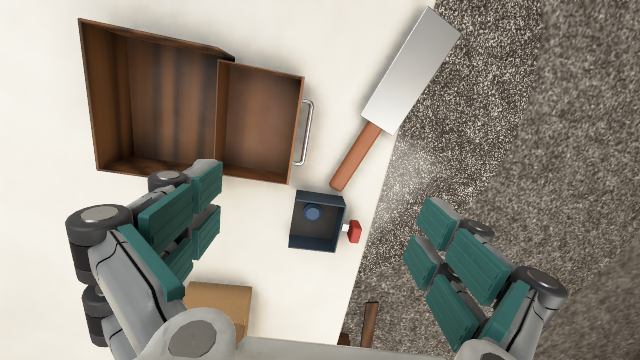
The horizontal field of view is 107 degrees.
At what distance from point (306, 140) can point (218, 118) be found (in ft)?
0.440

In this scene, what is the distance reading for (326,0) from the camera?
1.153ft

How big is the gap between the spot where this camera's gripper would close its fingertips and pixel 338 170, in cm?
28.4

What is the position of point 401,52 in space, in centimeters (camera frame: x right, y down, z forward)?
(12.5, -19.5, 36.4)

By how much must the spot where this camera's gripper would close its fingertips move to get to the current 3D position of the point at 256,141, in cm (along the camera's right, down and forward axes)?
(-11.0, -8.7, 26.1)

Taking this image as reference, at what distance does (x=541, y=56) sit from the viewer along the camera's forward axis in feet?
3.530

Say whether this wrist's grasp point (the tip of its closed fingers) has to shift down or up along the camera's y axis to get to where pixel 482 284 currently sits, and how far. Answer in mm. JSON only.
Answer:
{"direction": "down", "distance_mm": 20}

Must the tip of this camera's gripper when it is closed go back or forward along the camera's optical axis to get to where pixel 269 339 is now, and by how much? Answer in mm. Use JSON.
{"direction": "back", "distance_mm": 97}

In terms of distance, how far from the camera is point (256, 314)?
546 millimetres

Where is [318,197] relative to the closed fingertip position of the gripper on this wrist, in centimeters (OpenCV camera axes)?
(-0.3, 1.0, 28.4)

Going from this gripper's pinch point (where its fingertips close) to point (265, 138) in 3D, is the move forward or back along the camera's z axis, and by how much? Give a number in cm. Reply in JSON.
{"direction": "forward", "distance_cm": 26.1}

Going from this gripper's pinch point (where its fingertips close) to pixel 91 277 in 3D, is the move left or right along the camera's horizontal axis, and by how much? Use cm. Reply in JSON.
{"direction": "left", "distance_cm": 6.8}

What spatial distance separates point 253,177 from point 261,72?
0.544ft

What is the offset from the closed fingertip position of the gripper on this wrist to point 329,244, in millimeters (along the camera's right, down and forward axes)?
(18, 106, 322)

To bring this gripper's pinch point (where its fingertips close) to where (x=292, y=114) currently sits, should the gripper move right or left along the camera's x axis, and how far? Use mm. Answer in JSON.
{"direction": "left", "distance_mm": 46}

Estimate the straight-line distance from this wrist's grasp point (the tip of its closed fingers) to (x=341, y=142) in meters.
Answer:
0.294

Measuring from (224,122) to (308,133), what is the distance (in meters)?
0.137

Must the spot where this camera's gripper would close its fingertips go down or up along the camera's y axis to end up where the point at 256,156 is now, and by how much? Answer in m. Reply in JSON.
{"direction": "up", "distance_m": 0.063}

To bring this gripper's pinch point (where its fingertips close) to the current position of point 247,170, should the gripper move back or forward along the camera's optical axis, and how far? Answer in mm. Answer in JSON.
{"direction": "forward", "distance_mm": 261}

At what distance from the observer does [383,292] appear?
1483 mm
